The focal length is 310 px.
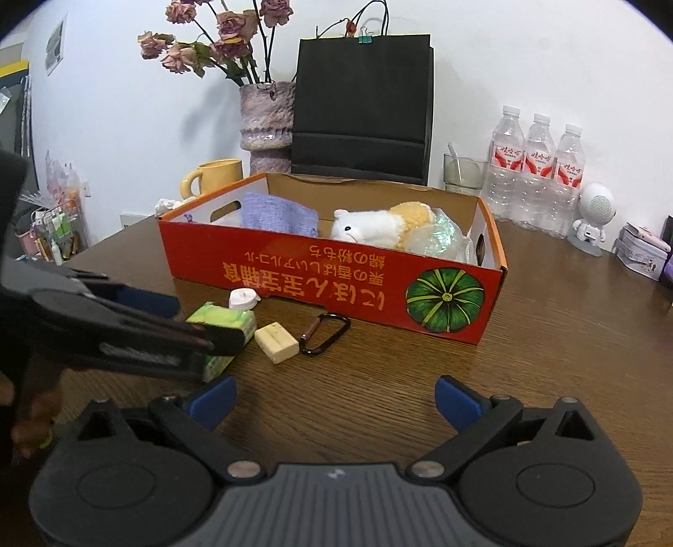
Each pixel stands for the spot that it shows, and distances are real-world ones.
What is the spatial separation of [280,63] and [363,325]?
0.673 m

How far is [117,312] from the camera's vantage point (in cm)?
12.3

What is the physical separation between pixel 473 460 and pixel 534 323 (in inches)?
10.40

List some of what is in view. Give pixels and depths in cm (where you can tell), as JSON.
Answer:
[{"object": "black carabiner", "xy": [324, 333], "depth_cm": 25.2}, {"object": "glass", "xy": [462, 173]}, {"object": "red cardboard box", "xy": [332, 282], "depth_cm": 25.2}, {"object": "green tissue pack", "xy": [226, 325]}, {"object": "cream block", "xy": [276, 341], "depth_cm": 22.4}, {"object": "black paper bag", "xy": [361, 109], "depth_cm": 47.3}]

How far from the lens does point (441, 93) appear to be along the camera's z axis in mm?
492

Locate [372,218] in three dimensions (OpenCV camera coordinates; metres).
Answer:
(0.036, -0.091, 0.325)

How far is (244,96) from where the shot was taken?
1.713 feet

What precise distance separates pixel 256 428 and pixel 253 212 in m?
0.237

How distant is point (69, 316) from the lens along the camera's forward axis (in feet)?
0.301

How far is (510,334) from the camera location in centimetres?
25.3

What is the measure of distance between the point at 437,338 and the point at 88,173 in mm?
1712

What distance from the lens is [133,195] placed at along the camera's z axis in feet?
3.323

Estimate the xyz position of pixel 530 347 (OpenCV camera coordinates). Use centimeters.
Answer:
(17.1, 3.9, 23.9)

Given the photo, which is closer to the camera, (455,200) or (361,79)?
(455,200)

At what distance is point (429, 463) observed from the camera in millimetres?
58

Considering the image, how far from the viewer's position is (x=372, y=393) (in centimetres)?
20.2

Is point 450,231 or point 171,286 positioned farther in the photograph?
point 171,286

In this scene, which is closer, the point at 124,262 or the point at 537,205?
the point at 124,262
